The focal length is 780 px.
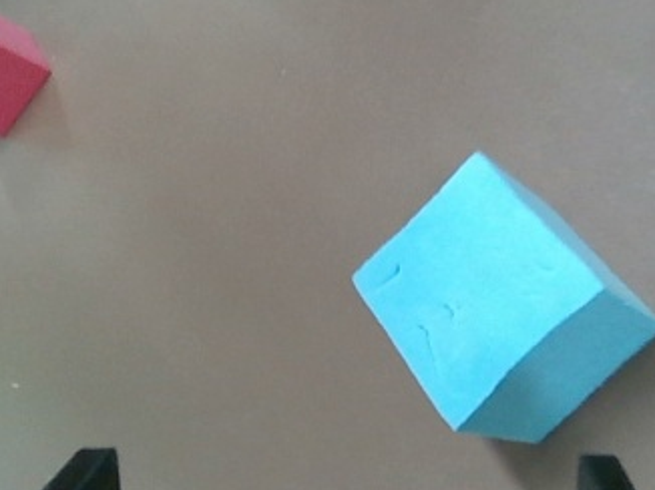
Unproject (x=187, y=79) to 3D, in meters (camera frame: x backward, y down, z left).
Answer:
(-0.431, -0.092, 0.076)

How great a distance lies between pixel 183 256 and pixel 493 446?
18.9cm

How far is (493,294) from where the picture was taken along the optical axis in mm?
213

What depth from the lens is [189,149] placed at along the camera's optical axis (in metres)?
0.41

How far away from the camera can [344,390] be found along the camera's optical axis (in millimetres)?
312

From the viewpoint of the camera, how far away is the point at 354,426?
0.30 metres

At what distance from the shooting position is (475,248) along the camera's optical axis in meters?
0.22

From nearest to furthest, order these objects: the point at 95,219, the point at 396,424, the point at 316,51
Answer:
the point at 396,424, the point at 316,51, the point at 95,219

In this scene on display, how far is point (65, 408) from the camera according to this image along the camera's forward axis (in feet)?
1.36

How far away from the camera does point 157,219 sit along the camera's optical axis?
41.2 cm

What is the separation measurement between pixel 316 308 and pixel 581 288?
0.15m

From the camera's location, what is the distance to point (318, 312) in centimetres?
33.0

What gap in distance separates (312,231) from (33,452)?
195 mm

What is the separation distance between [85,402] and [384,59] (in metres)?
0.23

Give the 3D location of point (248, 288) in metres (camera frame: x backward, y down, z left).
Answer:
(-0.360, 0.019, 0.035)

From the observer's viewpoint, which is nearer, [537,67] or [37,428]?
[537,67]

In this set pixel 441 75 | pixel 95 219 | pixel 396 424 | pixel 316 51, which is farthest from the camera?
pixel 95 219

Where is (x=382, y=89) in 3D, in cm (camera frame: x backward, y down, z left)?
(-34.4, -7.0, -2.5)

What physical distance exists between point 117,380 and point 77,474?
0.26 m

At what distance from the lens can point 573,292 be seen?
7.85 inches

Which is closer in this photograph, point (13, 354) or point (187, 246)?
point (187, 246)

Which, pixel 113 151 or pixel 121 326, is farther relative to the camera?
pixel 113 151

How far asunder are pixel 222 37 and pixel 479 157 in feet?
0.78
